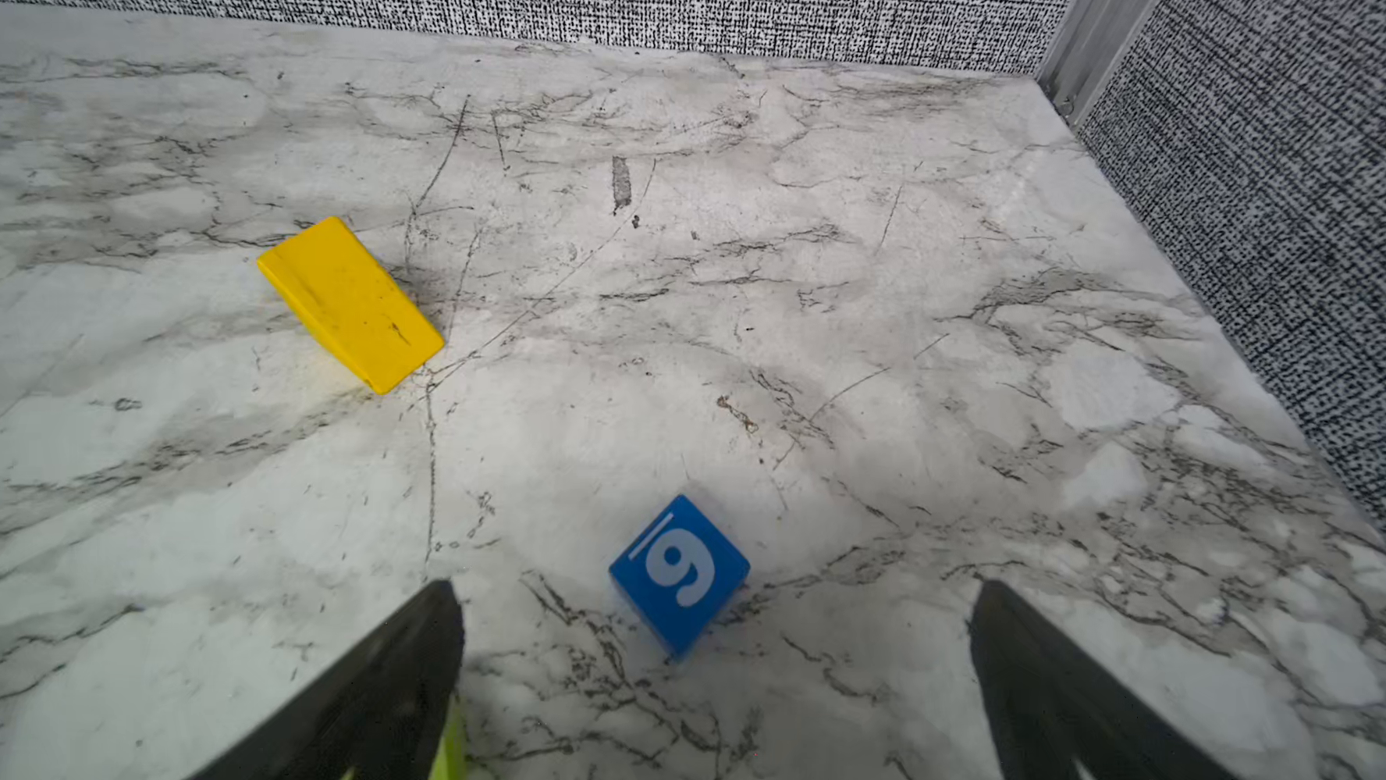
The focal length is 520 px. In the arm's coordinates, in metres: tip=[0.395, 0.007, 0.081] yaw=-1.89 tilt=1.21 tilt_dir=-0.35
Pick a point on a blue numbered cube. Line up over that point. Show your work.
Blue numbered cube: at (680, 568)
Spot straight below the gripper: (696, 691)
Offset right in the image ~ -0.005 m
Offset up in the image ~ 0.026 m
Image right, in the arm's axes = (cos(yaw), sin(yaw)) = (cos(-1.89), sin(-1.89)) = (-0.314, -0.949)
Image up, in the arm's axes = (-sin(yaw), cos(yaw)) = (0.949, -0.314)
Move = offset right * image right + offset up * image up = -0.005 * (-0.314, -0.949) + 0.026 * (0.949, -0.314) = (0.026, -0.003) m
Target = tip + move = (0.395, 0.007) + (0.026, -0.003) = (0.421, 0.004) m
Length of the move = sqrt(0.026**2 + (-0.003)**2) = 0.026 m
Lined up to begin with (within 0.02 m)? 0.026 >= 0.02, so no
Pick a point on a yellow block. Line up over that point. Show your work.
Yellow block: at (321, 268)
Spot straight below the gripper: (696, 691)
Offset right in the image ~ -0.136 m
Offset up in the image ~ 0.112 m
Image right, in the arm's axes = (cos(yaw), sin(yaw)) = (cos(-1.89), sin(-1.89)) = (-0.314, -0.949)
Image up, in the arm's axes = (-sin(yaw), cos(yaw)) = (0.949, -0.314)
Move = offset right * image right + offset up * image up = -0.136 * (-0.314, -0.949) + 0.112 * (0.949, -0.314) = (0.149, 0.094) m
Target = tip + move = (0.395, 0.007) + (0.149, 0.094) = (0.544, 0.101) m
Length of the move = sqrt(0.149**2 + 0.094**2) = 0.176 m
Lined up to begin with (within 0.02 m)? 0.176 >= 0.02, so no
